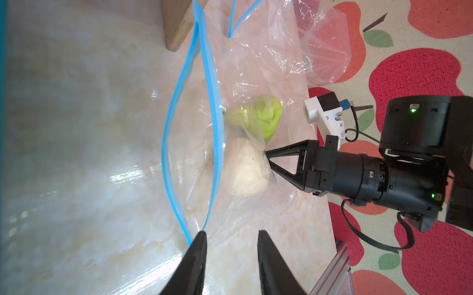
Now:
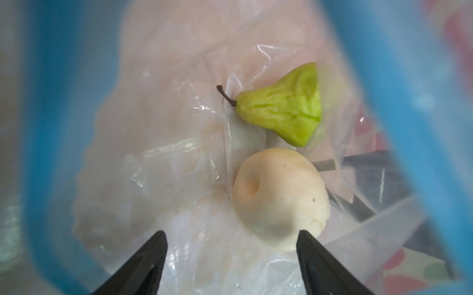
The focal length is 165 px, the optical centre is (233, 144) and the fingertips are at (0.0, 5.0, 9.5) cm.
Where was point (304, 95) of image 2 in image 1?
[259, 109]
